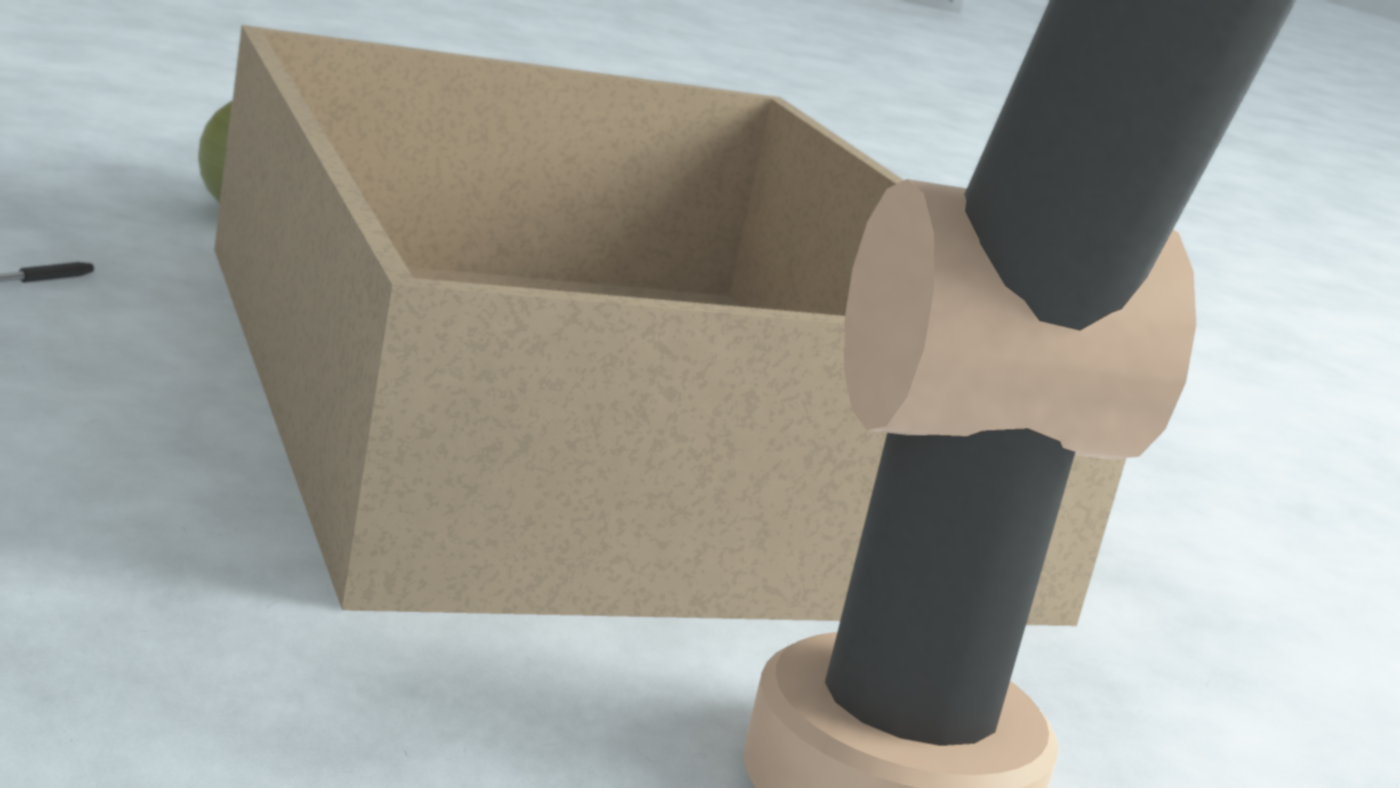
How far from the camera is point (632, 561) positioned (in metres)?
0.704

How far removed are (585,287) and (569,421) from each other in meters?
0.411

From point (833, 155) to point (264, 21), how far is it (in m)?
0.772

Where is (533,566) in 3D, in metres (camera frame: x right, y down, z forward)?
(-0.059, 0.062, 0.691)

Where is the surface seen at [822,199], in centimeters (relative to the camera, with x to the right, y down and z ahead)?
(6.4, -10.2, 101.2)

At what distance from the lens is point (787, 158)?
105.6cm

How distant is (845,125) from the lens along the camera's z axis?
66.93 inches

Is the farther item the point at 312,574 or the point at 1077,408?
the point at 312,574

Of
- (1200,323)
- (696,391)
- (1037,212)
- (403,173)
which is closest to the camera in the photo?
(1037,212)

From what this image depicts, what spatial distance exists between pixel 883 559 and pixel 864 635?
2.6cm

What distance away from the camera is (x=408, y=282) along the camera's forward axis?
0.638 m

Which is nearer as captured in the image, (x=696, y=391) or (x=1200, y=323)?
(x=696, y=391)

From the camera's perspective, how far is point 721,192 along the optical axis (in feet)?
3.586

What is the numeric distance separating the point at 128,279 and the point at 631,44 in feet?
3.239

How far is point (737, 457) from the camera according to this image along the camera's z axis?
0.702 meters

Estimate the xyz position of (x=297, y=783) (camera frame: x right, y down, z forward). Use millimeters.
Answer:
(-118, 114, 567)

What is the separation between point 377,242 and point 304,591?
125mm

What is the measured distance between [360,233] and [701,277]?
1.453 feet

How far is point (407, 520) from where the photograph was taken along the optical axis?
2.189ft

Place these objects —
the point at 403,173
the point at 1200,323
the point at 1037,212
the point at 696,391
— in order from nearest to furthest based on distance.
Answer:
1. the point at 1037,212
2. the point at 696,391
3. the point at 403,173
4. the point at 1200,323

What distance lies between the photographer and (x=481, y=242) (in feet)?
3.467

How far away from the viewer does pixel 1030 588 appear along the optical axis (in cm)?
58.8

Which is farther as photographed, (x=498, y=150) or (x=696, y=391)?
(x=498, y=150)
